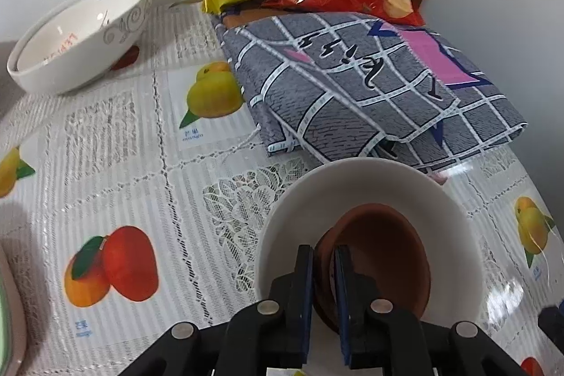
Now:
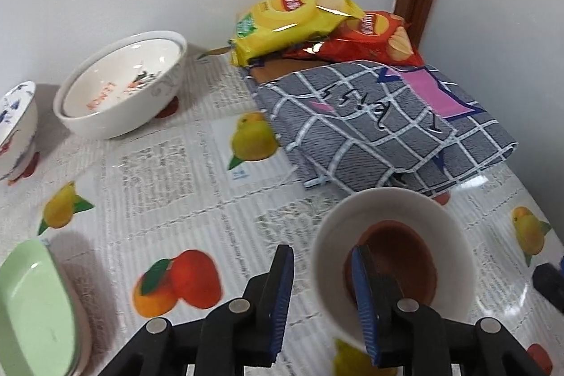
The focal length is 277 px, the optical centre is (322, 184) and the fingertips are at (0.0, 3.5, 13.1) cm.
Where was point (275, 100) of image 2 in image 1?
[242, 45]
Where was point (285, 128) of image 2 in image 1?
[250, 78]
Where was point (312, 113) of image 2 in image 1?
[284, 60]
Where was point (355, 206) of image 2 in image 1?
[330, 181]
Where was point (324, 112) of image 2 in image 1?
[300, 61]
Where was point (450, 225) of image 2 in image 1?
[449, 209]
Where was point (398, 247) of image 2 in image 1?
[382, 239]
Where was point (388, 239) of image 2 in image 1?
[370, 228]
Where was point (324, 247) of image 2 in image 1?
[285, 231]
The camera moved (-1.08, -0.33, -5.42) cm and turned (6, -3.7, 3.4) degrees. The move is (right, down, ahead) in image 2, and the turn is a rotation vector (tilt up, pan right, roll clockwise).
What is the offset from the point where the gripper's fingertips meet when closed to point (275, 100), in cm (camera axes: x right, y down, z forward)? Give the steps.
Same point in image 1: (242, 45)
Lens distortion: too large to triangulate
Depth by eye ≈ 26.3 cm
Right of the camera ≈ -4.7 cm
Down from the camera ≈ -8.3 cm
From the fingertips = (right, down, depth) − fingertips = (-4.7, -8.3, 26.3) − (0.0, 3.5, 13.1) = (-4.7, -11.8, 13.2) cm
Would closing now pinch that exact spot? no
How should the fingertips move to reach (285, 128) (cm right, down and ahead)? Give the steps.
Same point in image 1: (250, 78)
Lens distortion: too large to triangulate
Depth by eye ≈ 26.0 cm
Right of the camera = (x − centre x) × depth ÷ focal length = (285 − 322) × 26.0 ÷ 277 = -3.5 cm
Down from the camera = (y − centre y) × depth ÷ focal length = (128 − 184) × 26.0 ÷ 277 = -5.3 cm
From the fingertips = (right, down, depth) − fingertips = (-3.5, -5.3, 26.0) − (0.0, 3.5, 13.1) = (-3.5, -8.8, 12.9) cm
Would closing now pinch that exact spot? no
